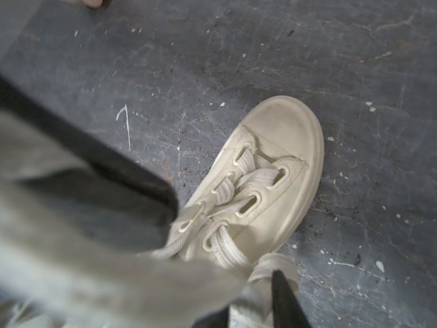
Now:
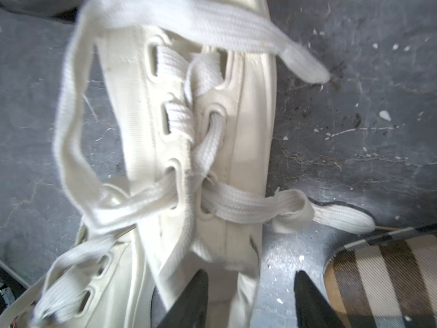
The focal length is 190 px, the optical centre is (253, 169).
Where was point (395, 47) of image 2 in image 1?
[398, 216]
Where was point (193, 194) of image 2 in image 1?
moved
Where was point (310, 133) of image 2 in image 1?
[316, 252]
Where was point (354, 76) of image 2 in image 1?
[363, 223]
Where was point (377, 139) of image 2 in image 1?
[370, 283]
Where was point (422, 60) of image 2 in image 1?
[416, 235]
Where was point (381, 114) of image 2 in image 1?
[377, 263]
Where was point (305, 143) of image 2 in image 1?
[310, 259]
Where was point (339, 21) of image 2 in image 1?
[361, 176]
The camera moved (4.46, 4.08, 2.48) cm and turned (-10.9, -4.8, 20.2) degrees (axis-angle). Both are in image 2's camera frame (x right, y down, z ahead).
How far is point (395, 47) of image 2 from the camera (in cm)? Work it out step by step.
In image 1: (398, 216)
Lens distortion: small, but non-square pixels can throw off triangulation
Depth by eye ≈ 14.1 cm
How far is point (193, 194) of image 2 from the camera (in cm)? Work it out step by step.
In image 1: it moved, so can't triangulate
Depth by eye ≈ 8.7 cm
